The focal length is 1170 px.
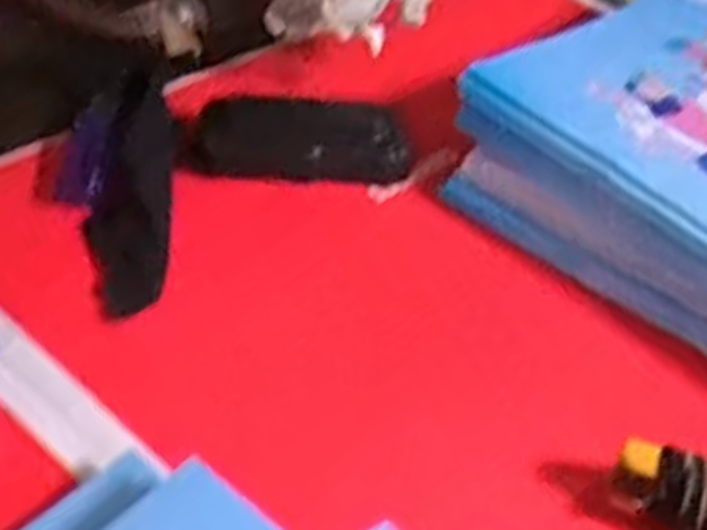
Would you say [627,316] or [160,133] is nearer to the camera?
[627,316]

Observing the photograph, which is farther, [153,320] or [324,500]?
[153,320]

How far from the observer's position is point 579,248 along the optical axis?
55.9cm

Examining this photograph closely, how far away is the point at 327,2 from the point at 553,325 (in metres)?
0.213

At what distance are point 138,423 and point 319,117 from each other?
20.0 cm

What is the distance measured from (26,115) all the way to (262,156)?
12.3cm

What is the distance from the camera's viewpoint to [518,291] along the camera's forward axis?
55.0 cm

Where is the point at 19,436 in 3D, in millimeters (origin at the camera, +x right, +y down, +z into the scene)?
(-131, 67, 456)

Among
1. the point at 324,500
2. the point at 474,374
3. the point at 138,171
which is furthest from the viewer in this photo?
the point at 138,171

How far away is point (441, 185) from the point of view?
1.947 feet

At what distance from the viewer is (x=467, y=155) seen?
0.588m

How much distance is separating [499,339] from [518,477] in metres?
0.074

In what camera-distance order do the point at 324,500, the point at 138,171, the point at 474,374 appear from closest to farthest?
the point at 324,500 → the point at 474,374 → the point at 138,171

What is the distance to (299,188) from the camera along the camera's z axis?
0.590 m

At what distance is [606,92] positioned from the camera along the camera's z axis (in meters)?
0.602

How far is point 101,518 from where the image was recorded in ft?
1.360

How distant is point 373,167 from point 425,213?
0.036 metres

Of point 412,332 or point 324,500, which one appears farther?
point 412,332

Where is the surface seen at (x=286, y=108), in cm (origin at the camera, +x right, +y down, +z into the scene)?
(-3.4, -7.9, 58.9)

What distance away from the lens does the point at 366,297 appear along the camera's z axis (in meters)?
0.540

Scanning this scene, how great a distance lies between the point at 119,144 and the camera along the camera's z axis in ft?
1.948

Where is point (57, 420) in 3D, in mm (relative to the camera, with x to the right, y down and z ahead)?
(-116, 61, 459)

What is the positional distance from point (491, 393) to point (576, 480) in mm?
56
